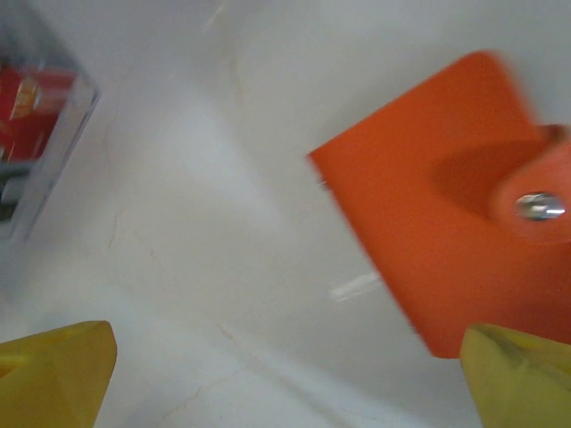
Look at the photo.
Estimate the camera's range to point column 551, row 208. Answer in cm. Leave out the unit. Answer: 10.2
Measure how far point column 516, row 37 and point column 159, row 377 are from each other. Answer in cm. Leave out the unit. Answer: 33.4
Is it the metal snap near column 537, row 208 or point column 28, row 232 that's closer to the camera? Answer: metal snap near column 537, row 208
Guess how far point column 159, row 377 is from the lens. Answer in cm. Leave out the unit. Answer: 30.5
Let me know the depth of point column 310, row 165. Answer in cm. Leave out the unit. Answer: 15.5
